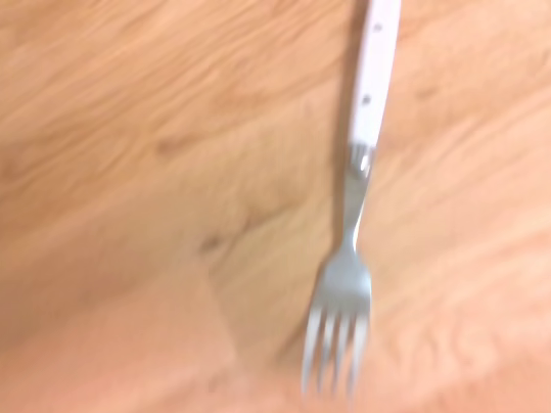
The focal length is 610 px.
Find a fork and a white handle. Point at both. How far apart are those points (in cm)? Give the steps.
Fork: at (340, 304), depth ≈ 27.8 cm
White handle: at (377, 48), depth ≈ 28.7 cm
Gap across the image ≈ 12.0 cm
Depth gap = 28.7 - 27.8 = 0.9 cm
Straight-line distance = √(gap across the image² + depth gap²) = √(12.0² + 0.9²) = 12.0 cm
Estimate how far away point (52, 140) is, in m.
0.321
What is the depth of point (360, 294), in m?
0.277
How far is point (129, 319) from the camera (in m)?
0.294
